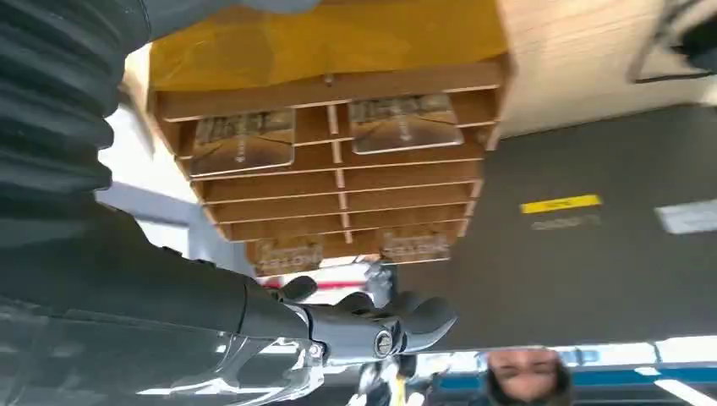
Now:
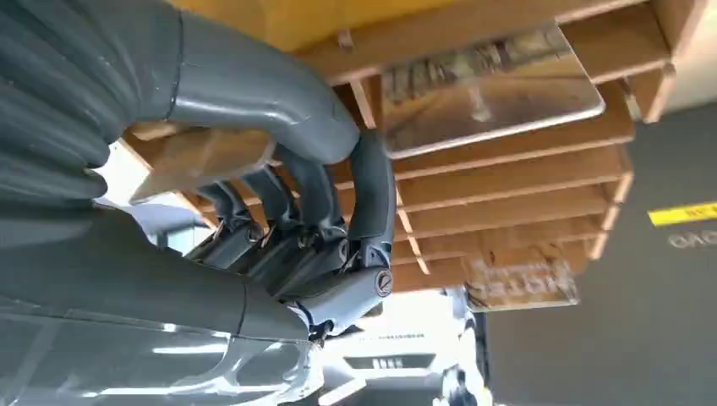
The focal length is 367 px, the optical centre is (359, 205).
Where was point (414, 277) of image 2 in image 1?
[338, 247]
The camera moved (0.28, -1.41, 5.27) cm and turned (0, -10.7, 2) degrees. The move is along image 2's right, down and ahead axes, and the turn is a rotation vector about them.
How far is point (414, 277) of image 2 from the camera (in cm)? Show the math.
In image 1: (338, 247)
Lens distortion: small
Corrected for the turn = (338, 247) rotated by (0, 10.7, -2) degrees = (408, 247)
Disparity in y = 247 − 277 = -30 px
Pixels from centre = 247 − 205 = 42 px
Depth = (focal length × move down − pixels from centre × move ahead) / disparity = (367 × (-1.41) − 42 × 5.27) / (-30) = (-517.47 − 221.34) / (-30) = -738.81 / (-30) = 24.6 cm
